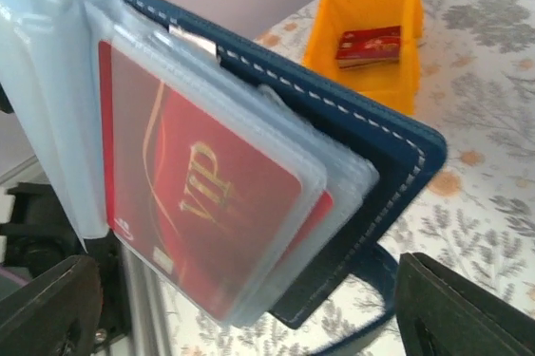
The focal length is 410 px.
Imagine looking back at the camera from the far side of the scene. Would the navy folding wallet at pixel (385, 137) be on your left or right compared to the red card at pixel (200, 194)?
left
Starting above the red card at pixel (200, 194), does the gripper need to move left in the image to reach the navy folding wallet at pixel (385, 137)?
no
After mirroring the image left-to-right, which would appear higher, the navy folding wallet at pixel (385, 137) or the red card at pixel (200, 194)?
the navy folding wallet
